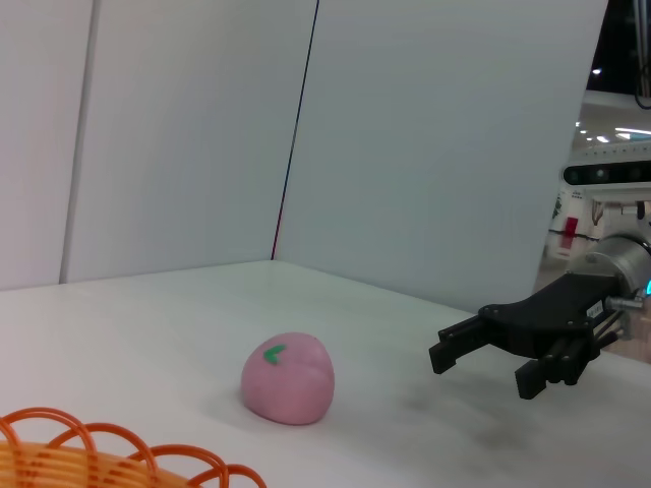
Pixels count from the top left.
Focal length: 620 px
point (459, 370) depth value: 53.7 cm
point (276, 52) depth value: 76.6 cm
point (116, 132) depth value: 59.2 cm
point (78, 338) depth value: 45.9 cm
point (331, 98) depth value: 83.3 cm
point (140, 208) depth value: 64.1 cm
